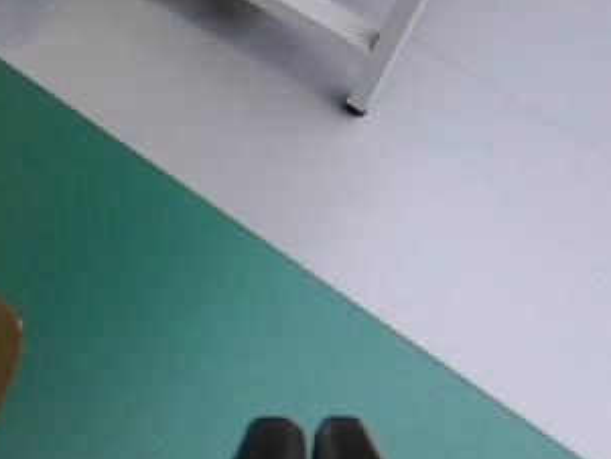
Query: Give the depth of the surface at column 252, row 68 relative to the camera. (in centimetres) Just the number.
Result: 204.1
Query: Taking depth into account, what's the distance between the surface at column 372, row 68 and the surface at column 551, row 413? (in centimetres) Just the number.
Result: 74.7
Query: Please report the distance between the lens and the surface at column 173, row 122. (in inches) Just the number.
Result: 72.9
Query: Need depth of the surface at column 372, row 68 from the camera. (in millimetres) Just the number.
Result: 1987
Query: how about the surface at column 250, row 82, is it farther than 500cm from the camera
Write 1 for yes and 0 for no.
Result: 0
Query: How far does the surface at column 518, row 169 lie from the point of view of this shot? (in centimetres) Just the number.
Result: 211.8
